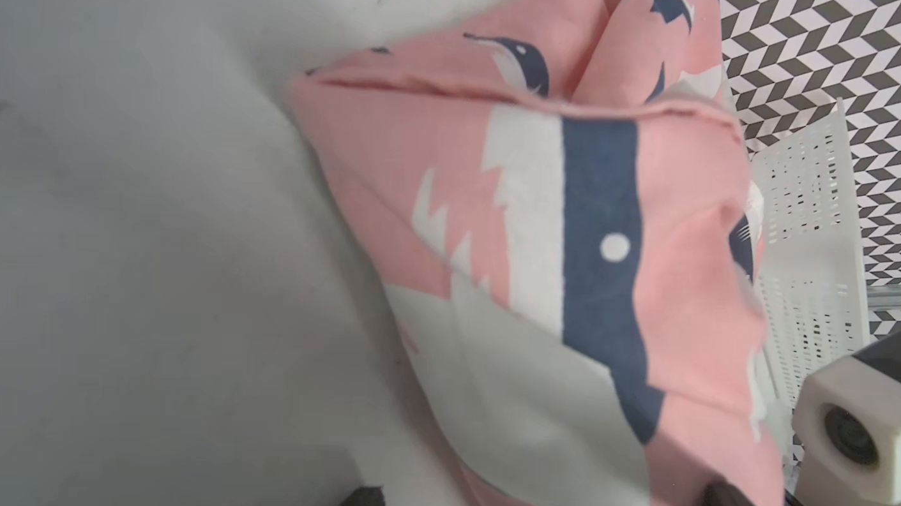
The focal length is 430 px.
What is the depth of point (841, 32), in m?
0.455
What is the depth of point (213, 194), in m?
0.078
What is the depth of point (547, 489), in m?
0.093
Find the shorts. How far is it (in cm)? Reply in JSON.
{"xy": [538, 275], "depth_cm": 7.6}
